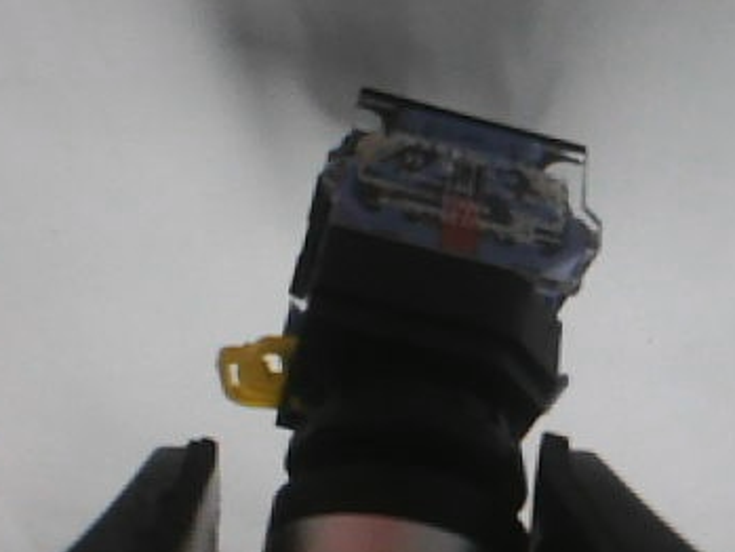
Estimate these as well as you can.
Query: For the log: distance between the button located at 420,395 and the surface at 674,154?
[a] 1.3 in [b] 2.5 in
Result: [b]
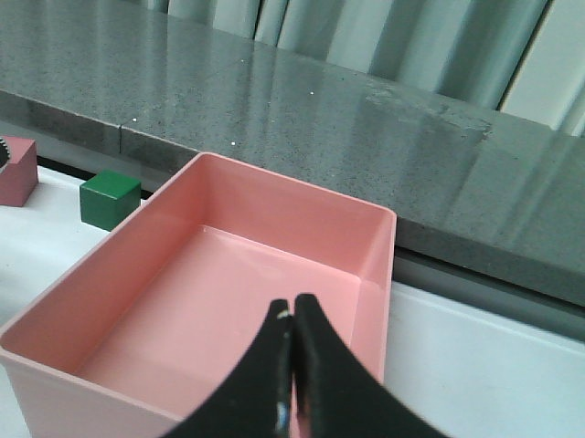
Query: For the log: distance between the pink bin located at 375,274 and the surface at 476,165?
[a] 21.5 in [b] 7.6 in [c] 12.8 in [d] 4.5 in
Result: [c]
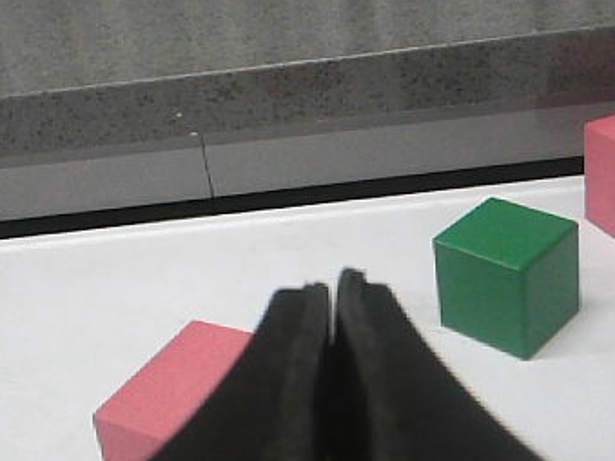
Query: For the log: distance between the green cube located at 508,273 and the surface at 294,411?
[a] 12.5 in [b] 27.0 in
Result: [a]
